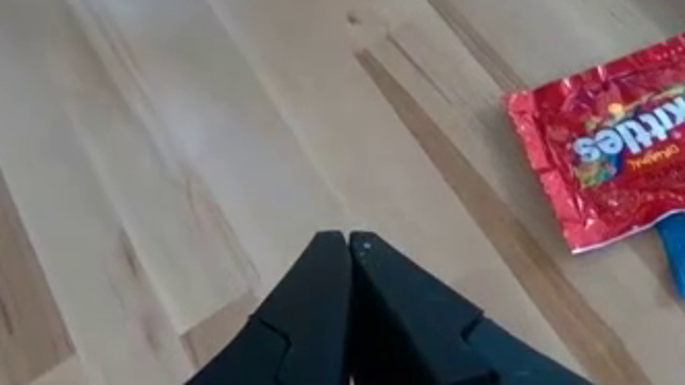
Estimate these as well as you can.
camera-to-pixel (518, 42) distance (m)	0.306
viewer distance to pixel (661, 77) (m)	0.286
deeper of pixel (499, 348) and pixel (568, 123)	pixel (568, 123)
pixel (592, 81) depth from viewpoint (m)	0.292
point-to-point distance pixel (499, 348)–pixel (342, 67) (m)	0.257
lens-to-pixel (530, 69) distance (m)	0.302
